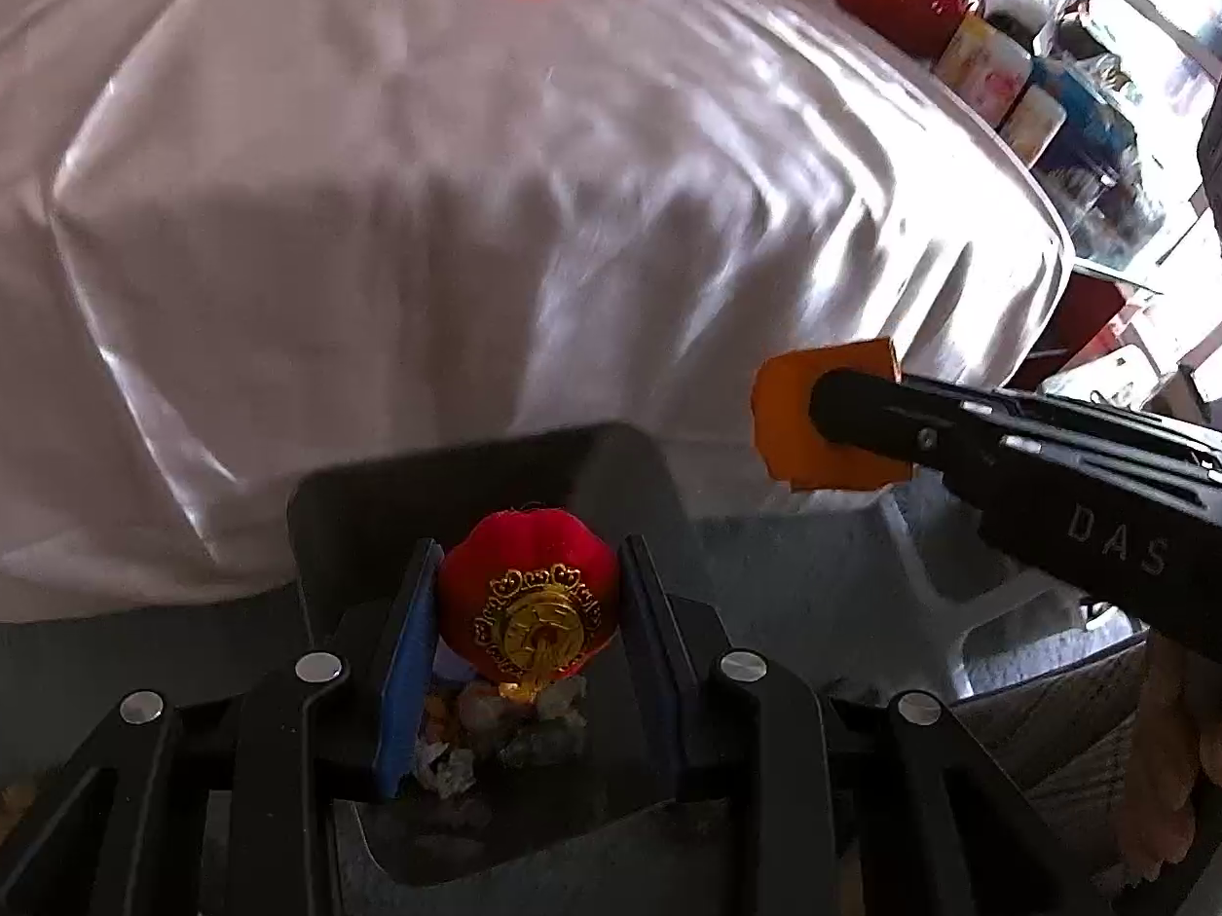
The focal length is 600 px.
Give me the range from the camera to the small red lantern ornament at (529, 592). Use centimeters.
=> Around 10.2 centimeters.
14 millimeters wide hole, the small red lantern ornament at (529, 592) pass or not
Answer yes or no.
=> no
